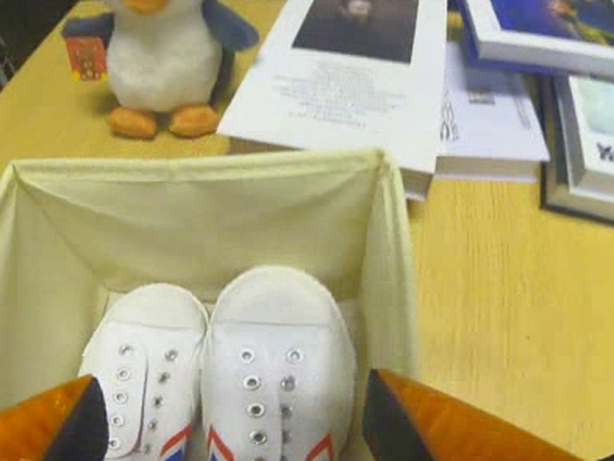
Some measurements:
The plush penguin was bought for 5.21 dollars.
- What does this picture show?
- It shows a gripper's view of white shoes in a cream fabric box, with a toy penguin and books behind it on a wooden surface.
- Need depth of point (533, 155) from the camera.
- Approximately 16.2 inches.
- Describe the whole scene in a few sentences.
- A cream fabric box holding a pair of white canvas shoes sits open on a light wooden surface. Behind it are a plush penguin and several books, some of them stacked. Orange and dark gripper fingers reach in from the lower left and lower right.
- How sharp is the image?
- Somewhat soft and grainy.
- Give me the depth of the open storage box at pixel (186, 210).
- Approximately 10.5 inches.
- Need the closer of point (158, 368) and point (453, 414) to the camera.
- Point (453, 414).
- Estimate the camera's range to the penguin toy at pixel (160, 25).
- Approximately 15.2 inches.
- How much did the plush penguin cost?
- The plush penguin cost 5.21 dollars.
